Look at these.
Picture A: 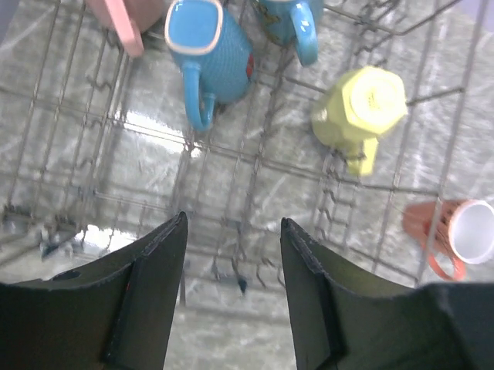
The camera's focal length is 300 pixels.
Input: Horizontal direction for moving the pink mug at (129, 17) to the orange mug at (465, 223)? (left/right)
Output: right
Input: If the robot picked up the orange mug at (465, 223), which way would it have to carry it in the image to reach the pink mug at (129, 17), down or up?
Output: up
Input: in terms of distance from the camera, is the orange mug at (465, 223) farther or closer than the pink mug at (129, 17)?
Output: farther
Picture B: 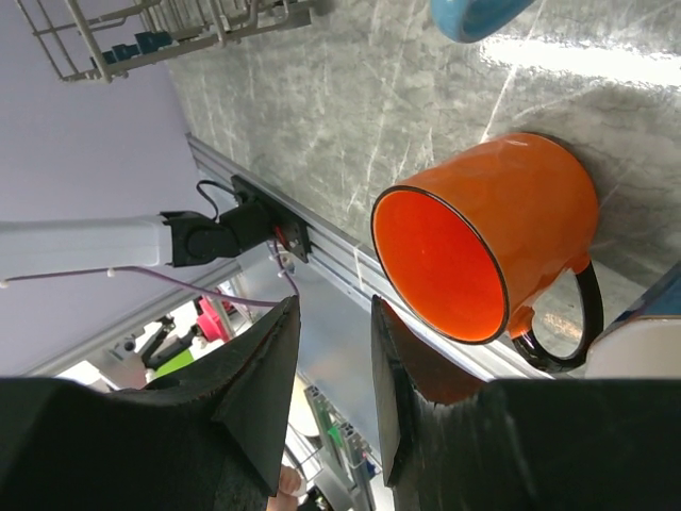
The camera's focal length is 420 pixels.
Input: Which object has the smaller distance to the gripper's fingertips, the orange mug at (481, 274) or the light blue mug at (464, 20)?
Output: the light blue mug
